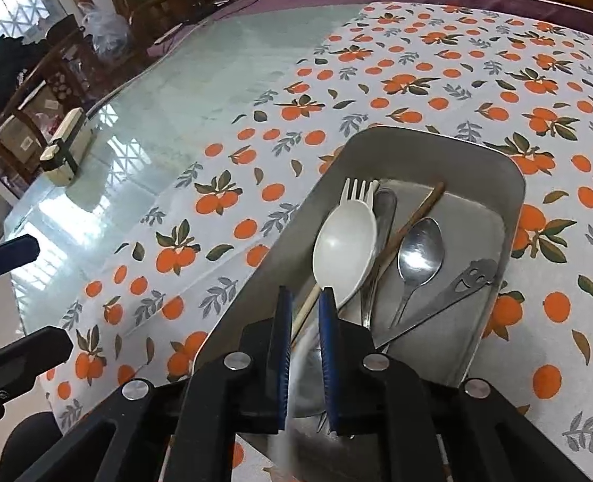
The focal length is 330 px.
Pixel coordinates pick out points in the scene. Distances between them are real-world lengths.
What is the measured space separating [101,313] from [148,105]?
43.1 cm

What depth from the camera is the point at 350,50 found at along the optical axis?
40.3 cm

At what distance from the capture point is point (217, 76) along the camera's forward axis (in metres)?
0.502

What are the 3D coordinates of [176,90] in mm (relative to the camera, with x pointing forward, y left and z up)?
(529, 223, 274)

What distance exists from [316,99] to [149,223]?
233 millimetres

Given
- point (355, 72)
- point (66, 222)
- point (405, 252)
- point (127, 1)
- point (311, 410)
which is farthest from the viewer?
point (127, 1)

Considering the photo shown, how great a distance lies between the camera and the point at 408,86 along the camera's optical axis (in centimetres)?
31.7

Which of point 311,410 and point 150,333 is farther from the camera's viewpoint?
point 150,333

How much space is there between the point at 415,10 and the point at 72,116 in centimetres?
66.5

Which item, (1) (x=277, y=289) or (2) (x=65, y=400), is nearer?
(1) (x=277, y=289)

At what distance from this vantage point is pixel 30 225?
0.455 metres

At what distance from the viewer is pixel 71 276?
332 millimetres

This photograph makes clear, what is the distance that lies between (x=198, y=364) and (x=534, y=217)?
242 mm

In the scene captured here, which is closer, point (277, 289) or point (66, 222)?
point (277, 289)

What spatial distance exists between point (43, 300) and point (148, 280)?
0.204 m

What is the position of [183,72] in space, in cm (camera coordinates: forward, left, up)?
(57.8, 23.5, 34.0)

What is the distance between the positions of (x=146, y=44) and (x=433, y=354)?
72.50 inches

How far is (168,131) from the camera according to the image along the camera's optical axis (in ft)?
1.452

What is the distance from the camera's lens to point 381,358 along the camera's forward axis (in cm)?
8.1

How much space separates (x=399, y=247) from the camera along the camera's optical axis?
8.45 inches

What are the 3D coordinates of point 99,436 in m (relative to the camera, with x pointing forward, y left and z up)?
(0.054, 0.044, -0.045)

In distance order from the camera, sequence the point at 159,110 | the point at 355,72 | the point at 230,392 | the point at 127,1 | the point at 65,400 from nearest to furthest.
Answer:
the point at 230,392 < the point at 65,400 < the point at 355,72 < the point at 159,110 < the point at 127,1

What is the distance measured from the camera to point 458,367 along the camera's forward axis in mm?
163
